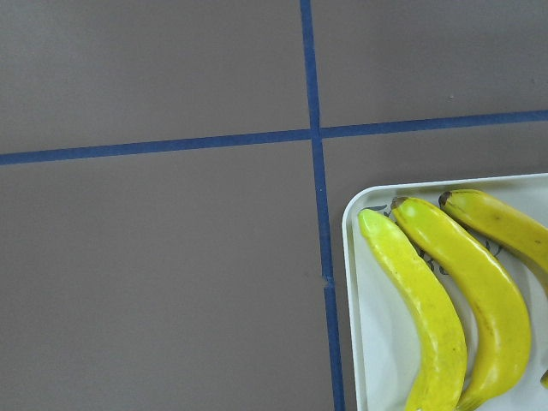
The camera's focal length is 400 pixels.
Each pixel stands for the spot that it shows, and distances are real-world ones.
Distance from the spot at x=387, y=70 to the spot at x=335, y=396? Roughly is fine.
12 inches

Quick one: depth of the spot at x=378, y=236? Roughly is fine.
13 inches

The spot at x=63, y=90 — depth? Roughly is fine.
14 inches

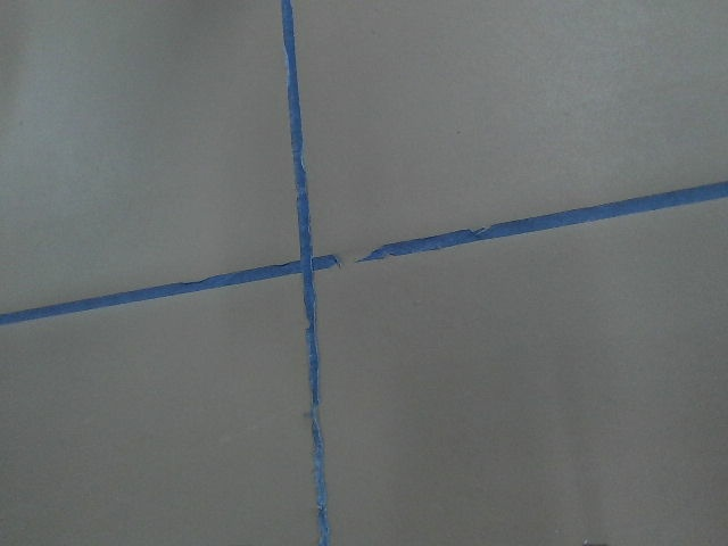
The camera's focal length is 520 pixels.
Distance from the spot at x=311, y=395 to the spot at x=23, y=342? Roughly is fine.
11 inches

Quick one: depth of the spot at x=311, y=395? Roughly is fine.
15 inches

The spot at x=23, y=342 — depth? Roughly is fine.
18 inches

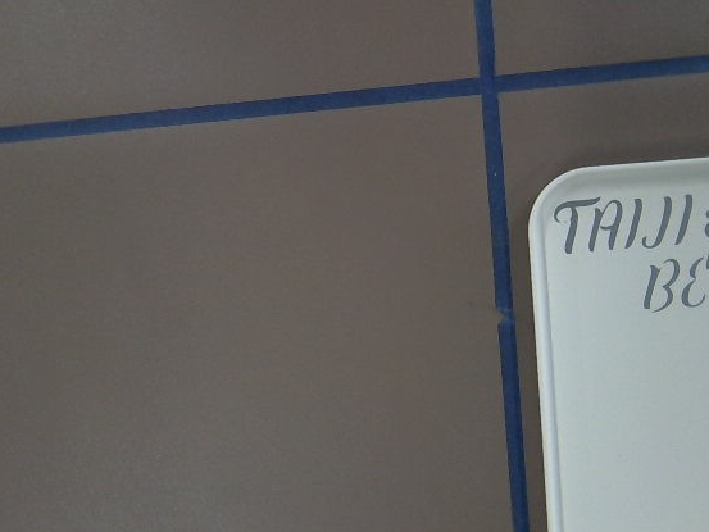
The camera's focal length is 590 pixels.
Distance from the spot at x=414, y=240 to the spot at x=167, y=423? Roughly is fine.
8 inches

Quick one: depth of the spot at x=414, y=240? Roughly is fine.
14 inches

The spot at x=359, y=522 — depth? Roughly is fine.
15 inches

